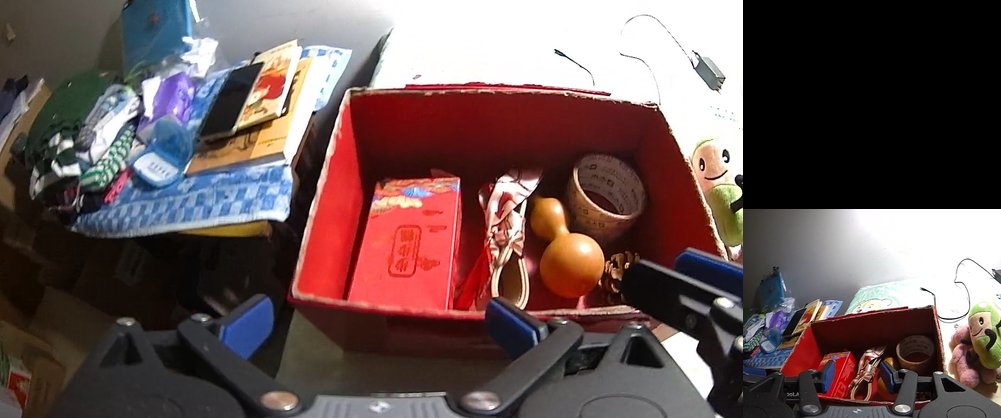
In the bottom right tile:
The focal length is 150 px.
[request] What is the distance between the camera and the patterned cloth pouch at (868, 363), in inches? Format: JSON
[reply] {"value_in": 12.8}
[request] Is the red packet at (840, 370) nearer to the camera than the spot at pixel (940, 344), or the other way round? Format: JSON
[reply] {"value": "spot at pixel (940, 344)"}
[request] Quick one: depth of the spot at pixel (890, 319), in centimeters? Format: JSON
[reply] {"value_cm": 32.5}
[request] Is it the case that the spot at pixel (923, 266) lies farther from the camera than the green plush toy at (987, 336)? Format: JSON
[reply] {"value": true}
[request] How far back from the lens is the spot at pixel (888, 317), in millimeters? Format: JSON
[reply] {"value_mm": 323}
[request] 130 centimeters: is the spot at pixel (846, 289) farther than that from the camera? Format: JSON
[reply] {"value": false}
